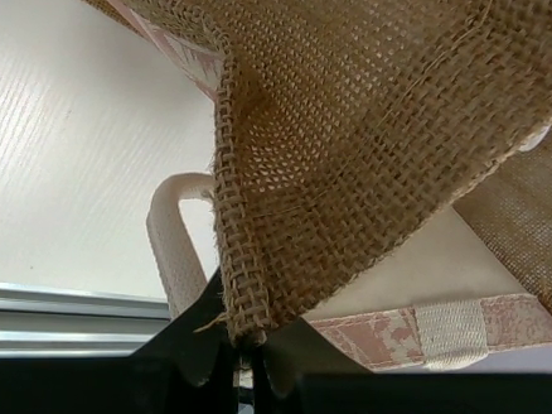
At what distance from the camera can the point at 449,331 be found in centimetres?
27.8

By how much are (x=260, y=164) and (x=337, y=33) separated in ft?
0.123

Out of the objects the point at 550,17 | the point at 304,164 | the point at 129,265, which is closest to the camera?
the point at 550,17

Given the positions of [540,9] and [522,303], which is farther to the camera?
[522,303]

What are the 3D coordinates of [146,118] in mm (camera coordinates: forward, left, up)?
(331, 89, 61)

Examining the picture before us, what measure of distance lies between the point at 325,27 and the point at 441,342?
20.3cm

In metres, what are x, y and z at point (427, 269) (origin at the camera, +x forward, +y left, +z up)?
(0.308, -0.092, -0.038)

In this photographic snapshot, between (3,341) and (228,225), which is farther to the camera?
(3,341)

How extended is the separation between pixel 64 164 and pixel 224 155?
244 millimetres

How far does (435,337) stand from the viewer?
26.8cm

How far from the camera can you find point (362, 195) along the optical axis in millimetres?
97

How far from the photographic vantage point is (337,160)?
0.103 m

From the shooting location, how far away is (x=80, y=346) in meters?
0.413

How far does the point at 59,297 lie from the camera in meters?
0.370

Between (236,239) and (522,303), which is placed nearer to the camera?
(236,239)

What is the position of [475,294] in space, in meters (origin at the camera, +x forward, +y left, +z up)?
(0.319, -0.125, -0.055)

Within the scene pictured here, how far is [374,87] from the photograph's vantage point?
0.104 m

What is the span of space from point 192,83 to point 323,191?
260 mm

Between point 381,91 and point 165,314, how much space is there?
40.7 centimetres

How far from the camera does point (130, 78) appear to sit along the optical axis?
307mm

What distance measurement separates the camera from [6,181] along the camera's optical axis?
29.1cm

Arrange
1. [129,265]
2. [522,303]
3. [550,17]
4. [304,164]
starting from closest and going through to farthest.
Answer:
[550,17] → [304,164] → [522,303] → [129,265]

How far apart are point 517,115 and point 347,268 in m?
0.038
